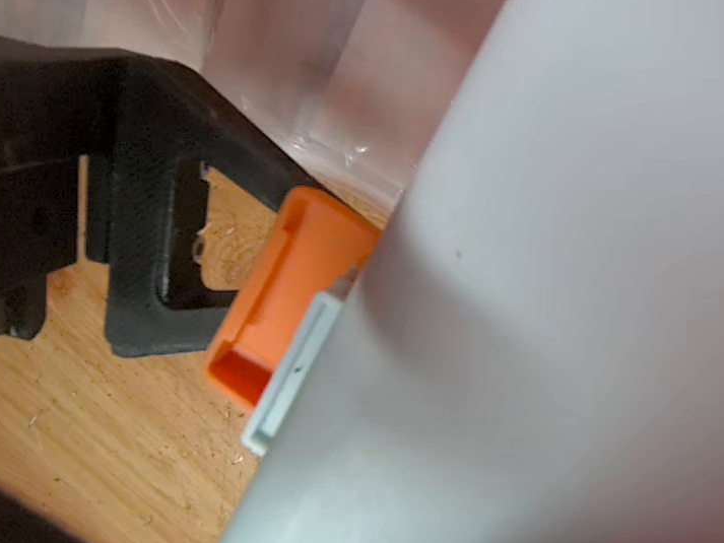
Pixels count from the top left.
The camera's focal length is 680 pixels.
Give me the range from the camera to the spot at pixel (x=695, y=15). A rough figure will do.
3 in.

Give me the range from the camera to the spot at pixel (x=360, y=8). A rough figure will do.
10 in.

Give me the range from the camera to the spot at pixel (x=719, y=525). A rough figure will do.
3 in.

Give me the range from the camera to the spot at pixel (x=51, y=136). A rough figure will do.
6 in.

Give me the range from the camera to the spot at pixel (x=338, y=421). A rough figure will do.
4 in.

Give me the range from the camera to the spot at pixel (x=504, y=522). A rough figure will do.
4 in.

